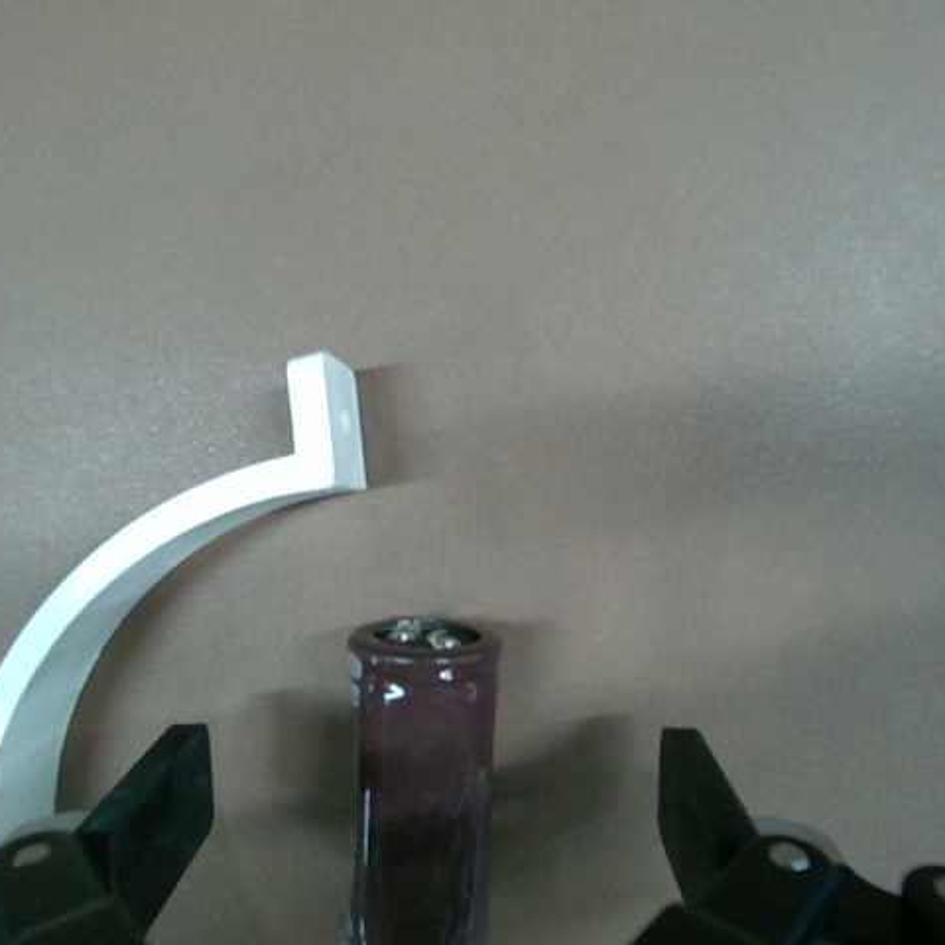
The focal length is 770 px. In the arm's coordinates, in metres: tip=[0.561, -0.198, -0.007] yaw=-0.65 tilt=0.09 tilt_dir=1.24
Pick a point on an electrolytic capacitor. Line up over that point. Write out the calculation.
Electrolytic capacitor: at (422, 749)
Going straight down, the gripper lands at: (434, 769)
Offset right in the picture ≈ 0.000 m
Offset up in the picture ≈ 0.013 m
Picture right, in the arm's axes = (cos(yaw), sin(yaw)) = (cos(-0.65), sin(-0.65)) = (0.796, -0.605)
Picture up, in the arm's axes = (-sin(yaw), cos(yaw)) = (0.605, 0.796)
Move = offset right × picture right + offset up × picture up = 0.000 × (0.796, -0.605) + 0.013 × (0.605, 0.796) = (0.008, 0.010) m
Goal = tip + move = (0.561, -0.198) + (0.008, 0.010) = (0.569, -0.188) m
Distance to move = √(0.008² + 0.010²) = 0.013 m
Lined up to begin with (within 0.02 m)? 0.013 < 0.02, so yes
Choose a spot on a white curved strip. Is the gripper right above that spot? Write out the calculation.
White curved strip: at (111, 577)
Going straight down, the gripper lands at: (434, 769)
Offset right in the picture ≈ -0.057 m
Offset up in the picture ≈ 0.045 m
Picture right, in the arm's axes = (cos(yaw), sin(yaw)) = (cos(-0.65), sin(-0.65)) = (0.796, -0.605)
Picture up, in the arm's axes = (-sin(yaw), cos(yaw)) = (0.605, 0.796)
Move = offset right × picture right + offset up × picture up = -0.057 × (0.796, -0.605) + 0.045 × (0.605, 0.796) = (-0.018, 0.070) m
Goal = tip + move = (0.561, -0.198) + (-0.018, 0.070) = (0.543, -0.128) m
Distance to move = √((-0.018)² + 0.070²) = 0.072 m
Lined up (within 0.02 m)? 0.072 ≥ 0.02, so no
